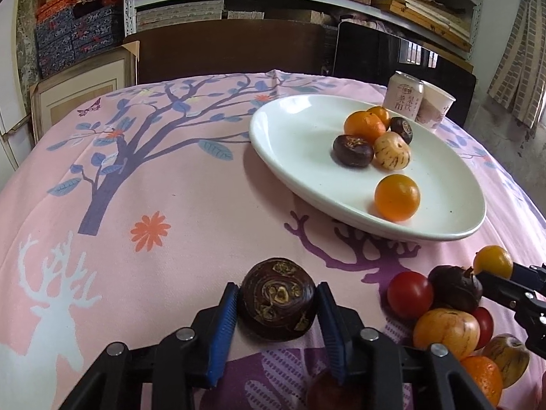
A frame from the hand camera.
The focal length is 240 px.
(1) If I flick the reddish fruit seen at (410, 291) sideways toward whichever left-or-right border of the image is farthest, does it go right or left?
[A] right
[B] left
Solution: B
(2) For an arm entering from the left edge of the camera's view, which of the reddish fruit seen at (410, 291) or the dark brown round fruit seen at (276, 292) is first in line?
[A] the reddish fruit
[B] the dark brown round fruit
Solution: B
